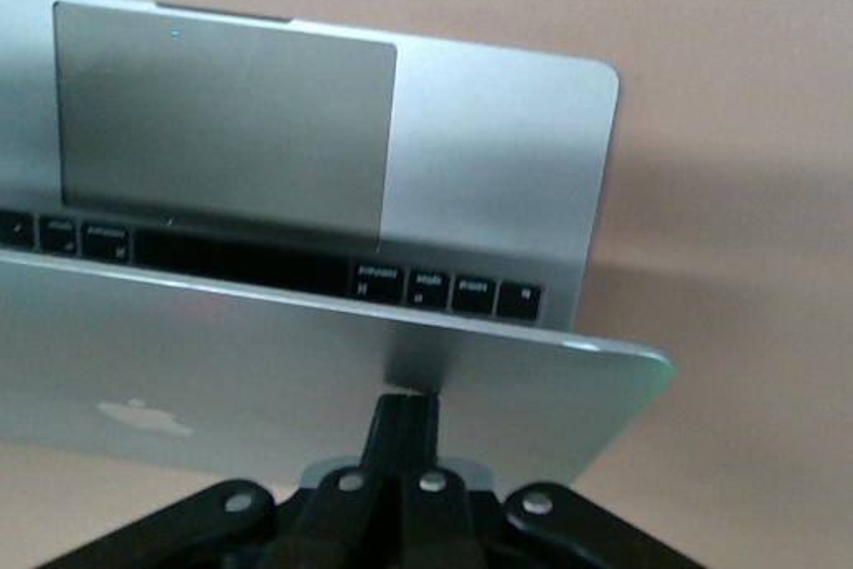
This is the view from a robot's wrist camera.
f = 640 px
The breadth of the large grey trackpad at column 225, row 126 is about 81mm.
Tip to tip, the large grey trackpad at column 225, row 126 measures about 136mm.
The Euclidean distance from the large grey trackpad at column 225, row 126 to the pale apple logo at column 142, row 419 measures 112mm.
